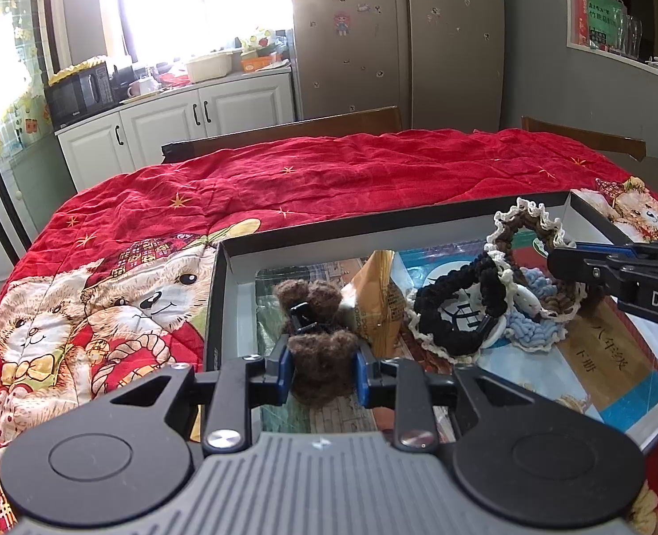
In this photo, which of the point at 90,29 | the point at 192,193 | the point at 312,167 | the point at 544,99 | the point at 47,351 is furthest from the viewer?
the point at 90,29

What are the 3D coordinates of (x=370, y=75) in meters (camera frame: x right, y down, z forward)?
(0.162, -0.742, 1.119)

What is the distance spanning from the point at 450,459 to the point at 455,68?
1.461m

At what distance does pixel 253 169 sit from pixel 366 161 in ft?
0.467

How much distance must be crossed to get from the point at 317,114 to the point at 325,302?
121.0cm

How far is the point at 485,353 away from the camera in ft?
0.564

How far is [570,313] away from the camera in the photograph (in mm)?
167

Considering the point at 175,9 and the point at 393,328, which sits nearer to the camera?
the point at 393,328

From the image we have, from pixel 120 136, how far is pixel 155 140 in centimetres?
21.0

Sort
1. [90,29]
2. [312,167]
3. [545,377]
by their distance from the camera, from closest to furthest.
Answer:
[545,377] < [312,167] < [90,29]

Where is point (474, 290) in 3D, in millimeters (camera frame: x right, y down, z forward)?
(95, 15, 201)

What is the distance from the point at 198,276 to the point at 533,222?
24.8cm

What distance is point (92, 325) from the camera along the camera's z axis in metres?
0.212

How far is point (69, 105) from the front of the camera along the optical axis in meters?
1.220

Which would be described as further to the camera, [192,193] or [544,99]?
[544,99]

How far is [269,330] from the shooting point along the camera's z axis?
0.196 metres

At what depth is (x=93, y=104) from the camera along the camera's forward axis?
1251mm

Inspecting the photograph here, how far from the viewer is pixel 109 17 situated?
1.218m

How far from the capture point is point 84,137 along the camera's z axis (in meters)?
1.332

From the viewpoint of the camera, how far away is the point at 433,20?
98.5 cm

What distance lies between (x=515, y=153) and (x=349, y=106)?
92.8cm

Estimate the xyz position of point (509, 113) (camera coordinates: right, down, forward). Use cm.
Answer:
(85.7, -72.3, 126.5)

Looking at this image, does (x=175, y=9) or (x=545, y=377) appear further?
(x=175, y=9)
